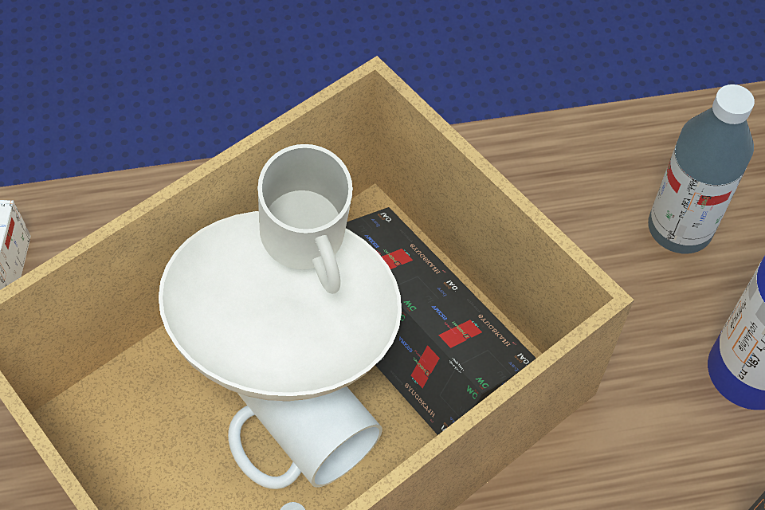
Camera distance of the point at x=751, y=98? 90.8 centimetres
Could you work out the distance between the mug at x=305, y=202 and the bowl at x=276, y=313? 9.4 centimetres
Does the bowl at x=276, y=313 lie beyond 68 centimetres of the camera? Yes
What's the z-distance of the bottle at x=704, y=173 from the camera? 94.7 centimetres
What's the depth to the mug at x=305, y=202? 93.5 centimetres
